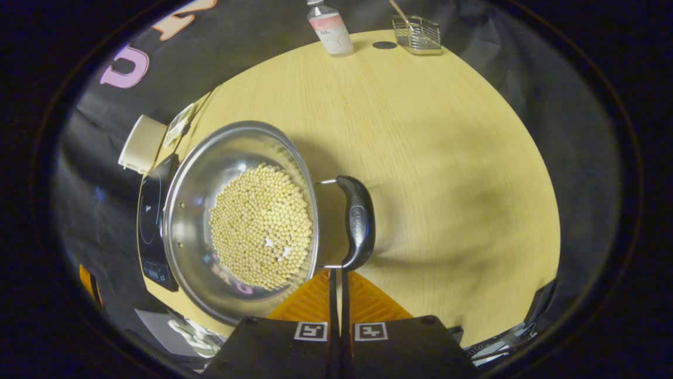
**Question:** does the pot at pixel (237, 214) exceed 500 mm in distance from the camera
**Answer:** No.

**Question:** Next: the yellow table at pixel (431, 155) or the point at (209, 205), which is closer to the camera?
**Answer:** The yellow table at pixel (431, 155).

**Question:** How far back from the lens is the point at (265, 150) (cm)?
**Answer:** 23.4 cm.

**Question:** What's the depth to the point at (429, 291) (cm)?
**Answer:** 15.7 cm.

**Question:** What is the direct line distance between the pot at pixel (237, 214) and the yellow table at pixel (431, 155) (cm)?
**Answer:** 28.2 cm.

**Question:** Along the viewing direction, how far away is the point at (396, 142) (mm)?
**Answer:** 218 mm.

